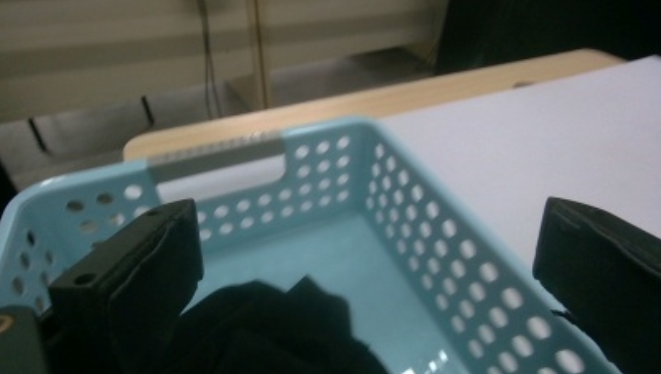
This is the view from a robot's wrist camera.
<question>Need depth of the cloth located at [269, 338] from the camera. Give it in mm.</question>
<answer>About 208 mm.</answer>
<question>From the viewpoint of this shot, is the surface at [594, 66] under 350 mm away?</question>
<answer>Nope</answer>
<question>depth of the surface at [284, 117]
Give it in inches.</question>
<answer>Estimated at 17.3 in.</answer>
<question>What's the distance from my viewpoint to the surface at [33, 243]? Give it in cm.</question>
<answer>Around 17.7 cm.</answer>
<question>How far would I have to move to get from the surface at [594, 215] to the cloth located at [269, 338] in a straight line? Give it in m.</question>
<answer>Somewhere around 0.180 m.</answer>
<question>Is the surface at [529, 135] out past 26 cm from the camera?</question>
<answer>Yep</answer>
